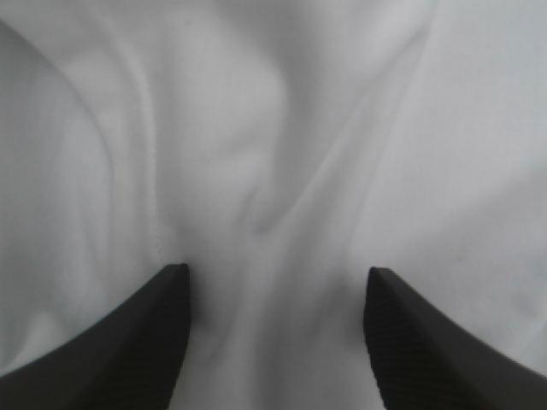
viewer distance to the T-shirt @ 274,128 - 0.121 metres.
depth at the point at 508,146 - 0.120 metres.
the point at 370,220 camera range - 0.126 metres.
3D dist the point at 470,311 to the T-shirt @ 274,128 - 0.080 metres.
